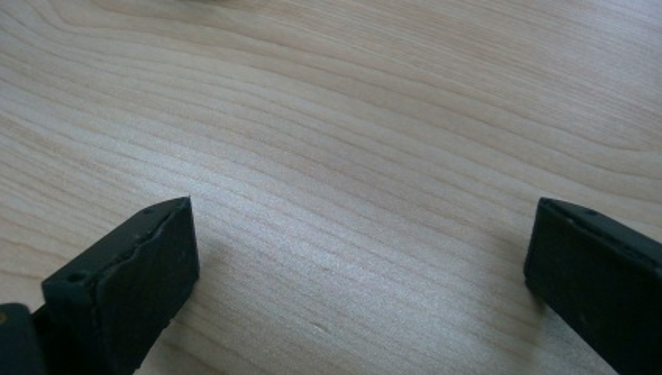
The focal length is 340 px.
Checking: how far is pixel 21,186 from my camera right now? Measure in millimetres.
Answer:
108
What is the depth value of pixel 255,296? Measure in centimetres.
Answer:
9
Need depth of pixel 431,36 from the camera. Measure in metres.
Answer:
0.14
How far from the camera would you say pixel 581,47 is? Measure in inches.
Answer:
5
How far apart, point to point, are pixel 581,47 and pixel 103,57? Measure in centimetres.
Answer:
19
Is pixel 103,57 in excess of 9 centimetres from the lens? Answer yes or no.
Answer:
yes
